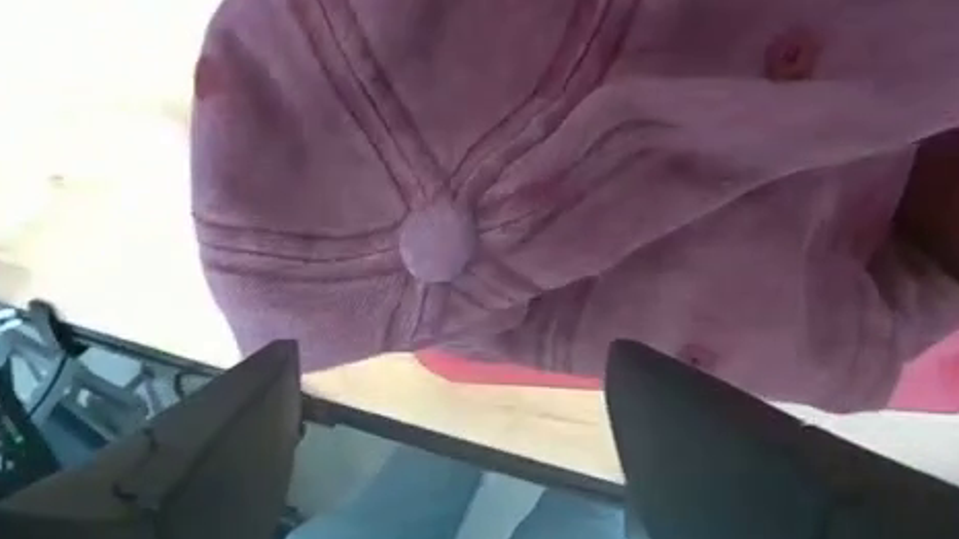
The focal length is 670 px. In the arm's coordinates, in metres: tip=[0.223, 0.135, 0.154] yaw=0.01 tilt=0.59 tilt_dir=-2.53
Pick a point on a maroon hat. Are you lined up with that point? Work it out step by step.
Maroon hat: at (566, 128)
Going straight down, the gripper lands at: (529, 259)
Offset right in the image: about 0.001 m
Offset up in the image: about 0.025 m
Image right, in the arm's axes = (cos(yaw), sin(yaw)) = (cos(0.01), sin(0.01)) = (1.000, 0.010)
Image up, in the arm's axes = (-sin(yaw), cos(yaw)) = (-0.010, 1.000)
Move = offset right * image right + offset up * image up = 0.001 * (1.000, 0.010) + 0.025 * (-0.010, 1.000) = (0.001, 0.025) m
Target = tip + move = (0.223, 0.135) + (0.001, 0.025) = (0.224, 0.160) m
Length of the move = sqrt(0.001^2 + 0.025^2) = 0.025 m
Lined up (within 0.02 m)? 0.025 >= 0.02, so no
